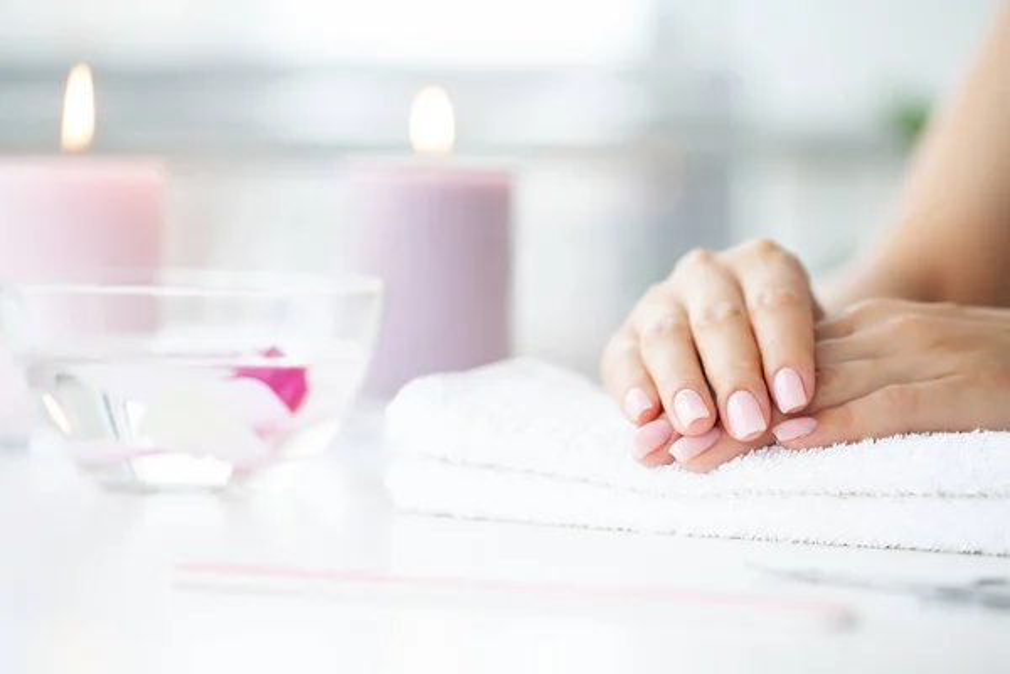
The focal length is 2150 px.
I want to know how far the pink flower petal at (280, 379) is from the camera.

79.6 centimetres.

